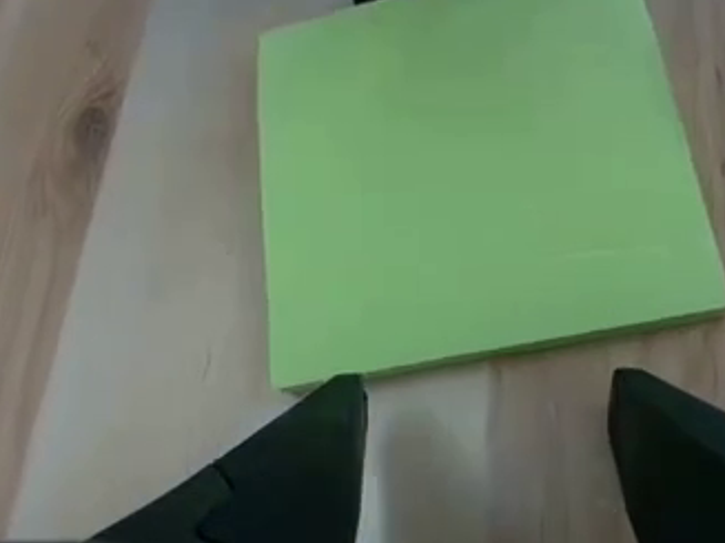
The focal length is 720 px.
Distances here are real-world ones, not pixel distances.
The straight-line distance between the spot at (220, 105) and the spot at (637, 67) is 92 mm.
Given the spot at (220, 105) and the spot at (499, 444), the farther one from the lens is the spot at (220, 105).
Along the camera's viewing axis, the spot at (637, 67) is 132 mm out.
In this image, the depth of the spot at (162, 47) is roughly 180 mm.
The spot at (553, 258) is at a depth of 122 mm.
